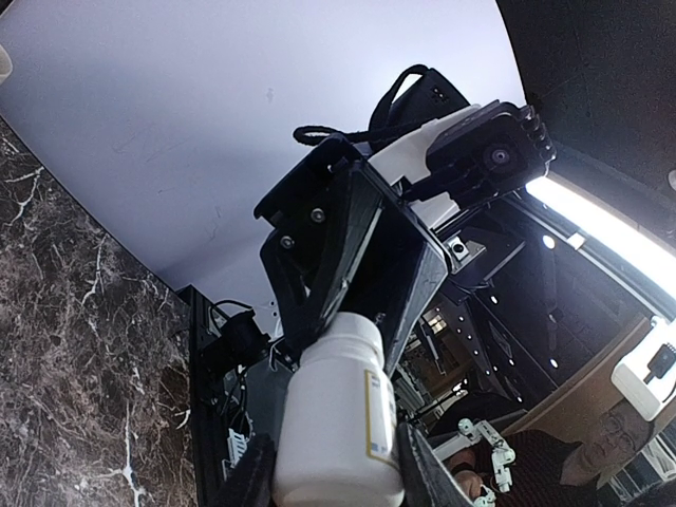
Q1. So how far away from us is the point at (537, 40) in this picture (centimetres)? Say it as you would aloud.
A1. Two hundred thirty-two centimetres.

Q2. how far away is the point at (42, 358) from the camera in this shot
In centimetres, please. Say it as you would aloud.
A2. Thirty-one centimetres.

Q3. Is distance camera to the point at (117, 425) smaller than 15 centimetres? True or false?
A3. False.

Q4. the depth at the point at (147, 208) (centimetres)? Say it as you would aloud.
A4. Sixty-six centimetres.

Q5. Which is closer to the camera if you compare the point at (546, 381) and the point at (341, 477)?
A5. The point at (341, 477).

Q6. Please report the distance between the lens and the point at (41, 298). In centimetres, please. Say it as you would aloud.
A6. Thirty-six centimetres.

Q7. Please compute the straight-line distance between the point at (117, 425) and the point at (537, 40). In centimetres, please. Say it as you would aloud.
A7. Three hundred forty-five centimetres.

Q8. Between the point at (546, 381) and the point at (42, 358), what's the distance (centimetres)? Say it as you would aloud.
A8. Six hundred seven centimetres.

